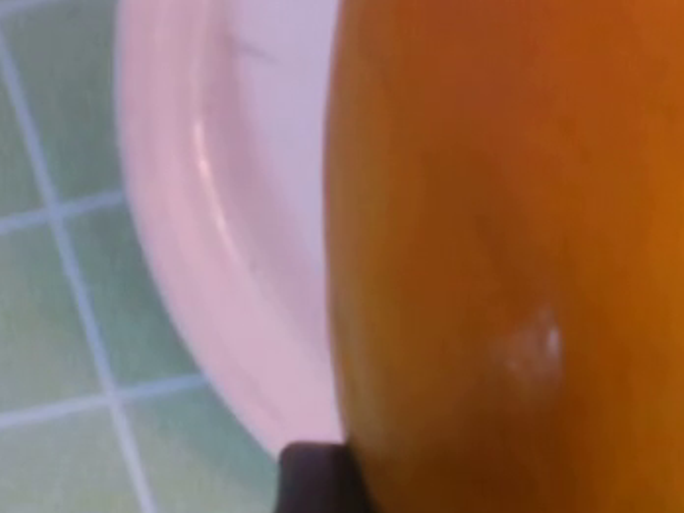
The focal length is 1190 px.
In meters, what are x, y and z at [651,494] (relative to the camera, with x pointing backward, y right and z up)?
(-0.084, 0.021, -0.016)

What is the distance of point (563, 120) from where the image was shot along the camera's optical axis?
0.278ft

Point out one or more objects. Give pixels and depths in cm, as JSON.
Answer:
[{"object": "mango", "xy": [590, 256], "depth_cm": 8.3}]

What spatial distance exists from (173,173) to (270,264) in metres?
0.03

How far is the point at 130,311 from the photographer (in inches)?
9.50

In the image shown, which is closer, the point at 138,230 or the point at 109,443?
the point at 138,230

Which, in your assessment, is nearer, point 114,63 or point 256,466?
point 114,63

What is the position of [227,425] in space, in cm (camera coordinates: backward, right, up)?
(-24.6, -2.4, -3.5)

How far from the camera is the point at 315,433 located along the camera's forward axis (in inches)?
9.18

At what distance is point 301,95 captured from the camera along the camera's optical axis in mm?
227

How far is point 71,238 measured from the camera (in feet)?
0.78

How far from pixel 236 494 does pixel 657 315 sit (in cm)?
17.9

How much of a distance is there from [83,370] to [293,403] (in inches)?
1.82

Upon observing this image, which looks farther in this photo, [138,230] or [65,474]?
[65,474]

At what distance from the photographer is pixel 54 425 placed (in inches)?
9.75

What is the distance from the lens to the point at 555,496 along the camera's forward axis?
0.09 metres

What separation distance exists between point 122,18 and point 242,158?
0.04m

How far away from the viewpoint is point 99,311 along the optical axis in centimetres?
24.2
